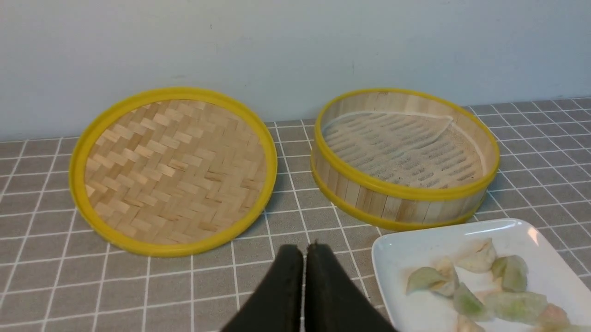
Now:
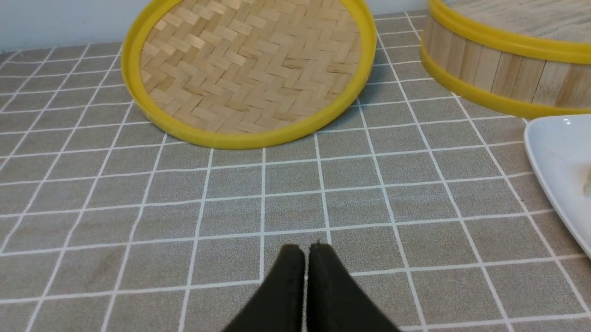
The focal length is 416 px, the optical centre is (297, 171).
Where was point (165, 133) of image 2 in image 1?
[108, 242]
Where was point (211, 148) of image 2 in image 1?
[148, 257]
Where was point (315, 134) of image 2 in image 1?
[231, 242]
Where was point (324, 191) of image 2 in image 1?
[238, 294]
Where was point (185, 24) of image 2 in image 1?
[122, 139]
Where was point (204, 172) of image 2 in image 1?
[144, 280]
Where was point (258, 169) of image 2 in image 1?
[187, 276]
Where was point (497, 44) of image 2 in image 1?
[357, 181]
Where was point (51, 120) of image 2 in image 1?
[2, 228]
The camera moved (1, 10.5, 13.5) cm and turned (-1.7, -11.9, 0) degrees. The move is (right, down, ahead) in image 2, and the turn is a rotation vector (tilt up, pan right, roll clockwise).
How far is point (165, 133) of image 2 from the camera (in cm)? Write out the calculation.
Match in image 1: (108, 242)
Lens distortion: small
With the camera's turn undone = (108, 242) rotated by (1.7, 11.9, 0) degrees = (205, 225)
Shift in y = 225 − 133 = 92 px
Pixels from centre = 225 − 171 = 54 px
Depth = (focal length × move down − pixels from centre × move ahead) / shift = (416 × 10.5 − 54 × 13.5) / 92 = (4368 − 729) / 92 = 3639 / 92 = 39.6 cm
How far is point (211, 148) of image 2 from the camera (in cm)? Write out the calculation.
Match in image 1: (148, 257)
Lens distortion: small
With the camera's turn undone = (148, 257) rotated by (1.7, 11.9, 0) degrees = (241, 240)
Shift in y = 240 − 148 = 92 px
Pixels from centre = 240 − 171 = 69 px
Depth = (focal length × move down − pixels from centre × move ahead) / shift = (416 × 10.5 − 69 × 13.5) / 92 = (4368 − 931.5) / 92 = 3436.5 / 92 = 37.4 cm
